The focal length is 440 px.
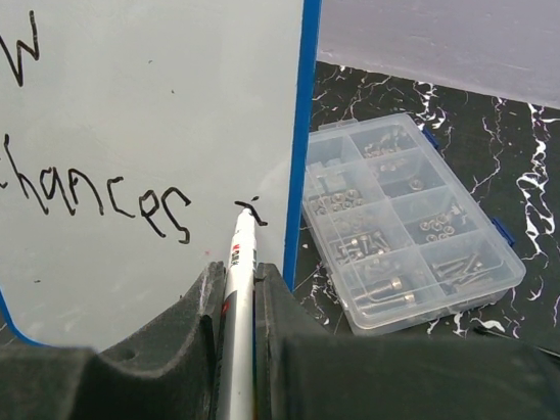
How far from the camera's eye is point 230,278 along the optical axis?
0.445ft

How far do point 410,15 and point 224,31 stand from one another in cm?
42.4

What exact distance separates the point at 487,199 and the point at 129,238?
1.123 ft

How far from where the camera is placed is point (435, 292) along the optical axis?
1.081ft

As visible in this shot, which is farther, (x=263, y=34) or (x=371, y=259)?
(x=371, y=259)

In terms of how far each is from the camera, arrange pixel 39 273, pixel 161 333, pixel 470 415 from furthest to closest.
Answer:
pixel 39 273
pixel 161 333
pixel 470 415

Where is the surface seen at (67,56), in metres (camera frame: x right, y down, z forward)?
(-0.094, -0.068, 0.193)

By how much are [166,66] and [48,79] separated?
6.2cm

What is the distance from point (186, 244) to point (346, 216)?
18.1 centimetres

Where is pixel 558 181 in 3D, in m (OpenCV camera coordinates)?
(0.273, -0.028, 0.443)

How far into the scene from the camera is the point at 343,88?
0.554m

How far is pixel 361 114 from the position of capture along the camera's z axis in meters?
0.520

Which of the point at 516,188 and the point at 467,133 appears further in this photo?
the point at 467,133

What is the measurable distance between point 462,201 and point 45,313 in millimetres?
331

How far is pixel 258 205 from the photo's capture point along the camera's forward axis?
0.673 feet

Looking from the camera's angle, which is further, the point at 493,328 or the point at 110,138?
the point at 493,328

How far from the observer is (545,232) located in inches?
15.93

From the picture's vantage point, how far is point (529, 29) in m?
0.481

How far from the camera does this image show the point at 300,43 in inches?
6.50

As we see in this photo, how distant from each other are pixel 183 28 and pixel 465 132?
0.401 meters

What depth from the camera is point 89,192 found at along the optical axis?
0.229 m

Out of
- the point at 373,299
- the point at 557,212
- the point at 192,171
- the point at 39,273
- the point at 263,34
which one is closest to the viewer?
the point at 263,34

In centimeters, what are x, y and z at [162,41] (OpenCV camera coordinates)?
(-4.7, -6.8, 17.9)
